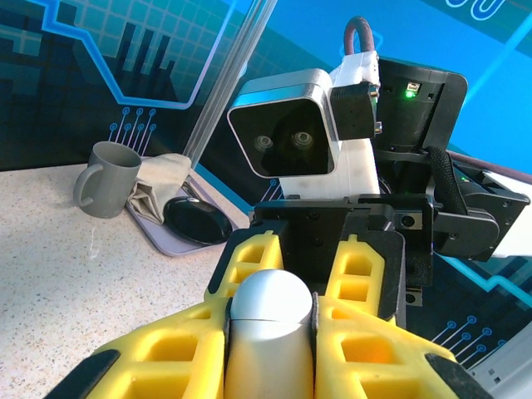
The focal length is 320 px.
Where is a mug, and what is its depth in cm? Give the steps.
Position in the image: (102, 189)
Edge pixels: (91, 214), (122, 144)
Size in the image = sqrt((122 - 91)^2 + (214 - 144)^2) = 77 px
Actual size ≈ 13.4 cm
Distance from the camera = focal length * actual size / size in the image = 320 * 13.4 / 77 = 55.7 cm
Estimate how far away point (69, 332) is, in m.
0.392
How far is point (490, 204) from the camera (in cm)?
22.5
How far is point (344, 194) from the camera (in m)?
0.173
